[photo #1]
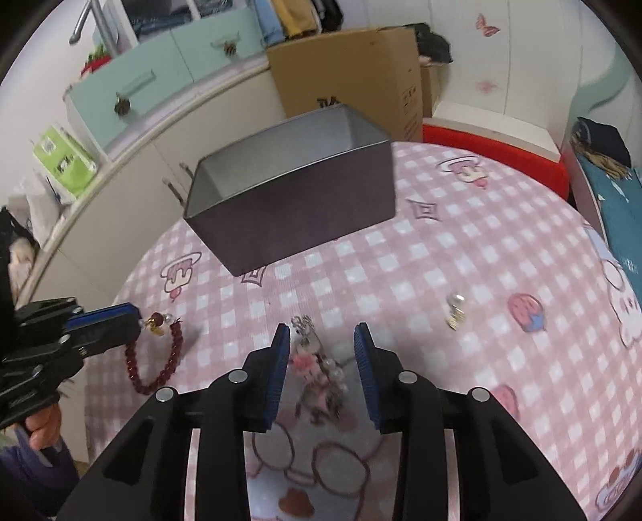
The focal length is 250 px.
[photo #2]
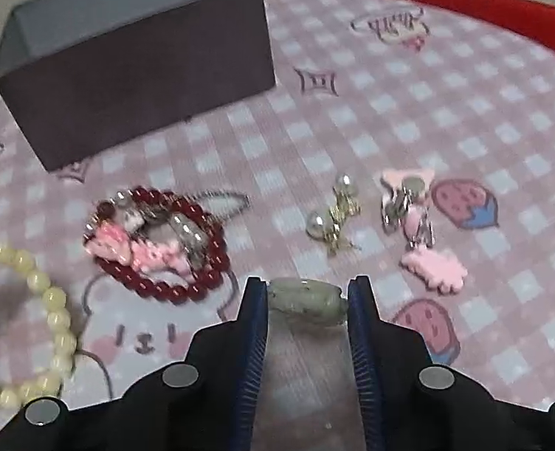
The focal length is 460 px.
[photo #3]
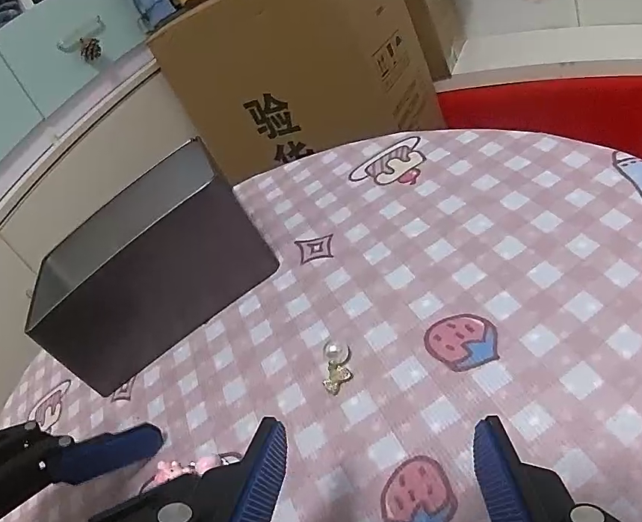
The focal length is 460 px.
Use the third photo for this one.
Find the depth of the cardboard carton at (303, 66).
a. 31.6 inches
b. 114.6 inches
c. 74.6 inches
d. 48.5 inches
a.
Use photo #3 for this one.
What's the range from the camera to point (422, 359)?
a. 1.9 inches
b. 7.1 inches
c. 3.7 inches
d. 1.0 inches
b.
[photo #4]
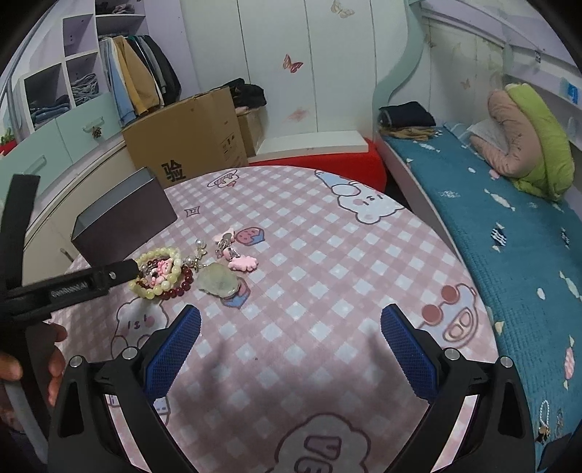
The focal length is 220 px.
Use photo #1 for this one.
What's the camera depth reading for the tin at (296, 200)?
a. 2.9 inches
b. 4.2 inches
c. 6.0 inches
c.
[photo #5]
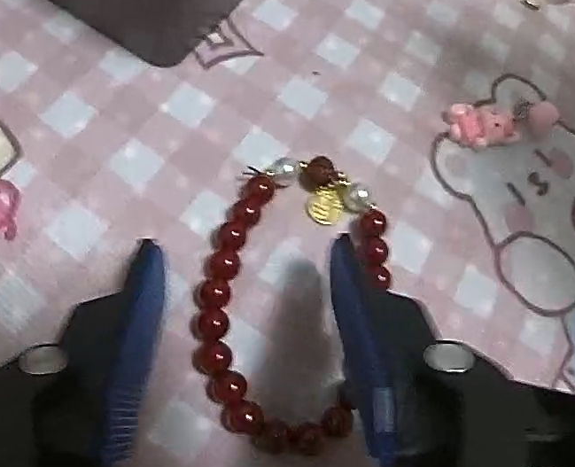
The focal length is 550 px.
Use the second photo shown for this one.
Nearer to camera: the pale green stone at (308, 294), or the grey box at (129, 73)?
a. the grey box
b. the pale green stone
b.
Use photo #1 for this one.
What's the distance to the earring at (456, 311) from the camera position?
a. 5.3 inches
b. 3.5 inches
a.
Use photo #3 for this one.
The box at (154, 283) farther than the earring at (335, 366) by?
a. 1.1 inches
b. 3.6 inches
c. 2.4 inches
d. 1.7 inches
d.
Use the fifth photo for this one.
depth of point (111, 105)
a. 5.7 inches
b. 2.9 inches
a.
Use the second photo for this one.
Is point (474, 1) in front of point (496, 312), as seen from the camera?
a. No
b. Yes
a.
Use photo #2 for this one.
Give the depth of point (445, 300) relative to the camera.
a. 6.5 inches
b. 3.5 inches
a.
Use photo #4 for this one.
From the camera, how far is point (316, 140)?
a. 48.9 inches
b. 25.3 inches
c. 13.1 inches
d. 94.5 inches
a.
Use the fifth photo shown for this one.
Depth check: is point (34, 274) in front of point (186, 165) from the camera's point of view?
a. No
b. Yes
b.
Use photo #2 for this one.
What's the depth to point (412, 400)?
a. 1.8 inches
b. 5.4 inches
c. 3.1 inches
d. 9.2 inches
c.
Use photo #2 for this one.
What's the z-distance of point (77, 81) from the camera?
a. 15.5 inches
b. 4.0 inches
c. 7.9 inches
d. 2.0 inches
c.
